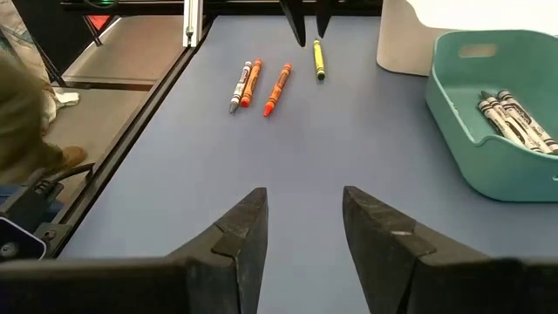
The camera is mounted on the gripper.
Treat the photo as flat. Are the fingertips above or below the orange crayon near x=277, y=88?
below
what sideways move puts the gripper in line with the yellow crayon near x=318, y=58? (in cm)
right by 3.8
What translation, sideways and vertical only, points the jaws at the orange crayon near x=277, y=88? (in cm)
left by 1.1, up by 1.7
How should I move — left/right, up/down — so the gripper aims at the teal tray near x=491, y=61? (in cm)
right by 19.2, up by 4.6
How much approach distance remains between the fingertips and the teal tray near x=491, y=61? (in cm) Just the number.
18.4
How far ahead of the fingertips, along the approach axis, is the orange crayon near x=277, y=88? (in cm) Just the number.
21.2
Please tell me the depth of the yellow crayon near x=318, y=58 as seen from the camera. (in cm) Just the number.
33.7
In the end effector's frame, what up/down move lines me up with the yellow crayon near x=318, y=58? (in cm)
up by 4.6
